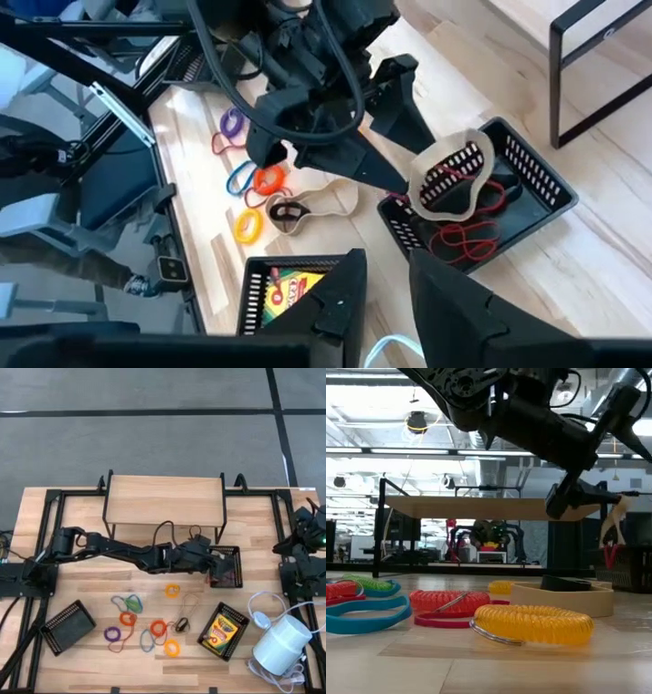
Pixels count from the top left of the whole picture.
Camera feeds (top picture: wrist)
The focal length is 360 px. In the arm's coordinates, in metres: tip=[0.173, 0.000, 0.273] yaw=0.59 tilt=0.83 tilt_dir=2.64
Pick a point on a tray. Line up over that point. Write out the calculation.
Tray: at (530, 177)
Spot straight below the gripper: (499, 313)
Gap right in the image ≈ 0.049 m
Gap up in the image ≈ 0.126 m
Image right, in the arm's axes = (cos(yaw), sin(yaw)) = (cos(0.59), sin(0.59)) = (0.831, 0.556)
Image up, in the arm's axes = (-sin(yaw), cos(yaw)) = (-0.556, 0.831)
Move = gap right × image right + gap up × image up = 0.049 × (0.831, 0.556) + 0.126 × (-0.556, 0.831) = (-0.029, 0.132) m
Goal = tip + move = (0.173, 0.000) + (-0.029, 0.132) = (0.144, 0.132) m
Length of the move = √((-0.029)² + 0.132²) = 0.135 m
Lined up already (within 0.02 m)? 0.135 ≥ 0.02, so no
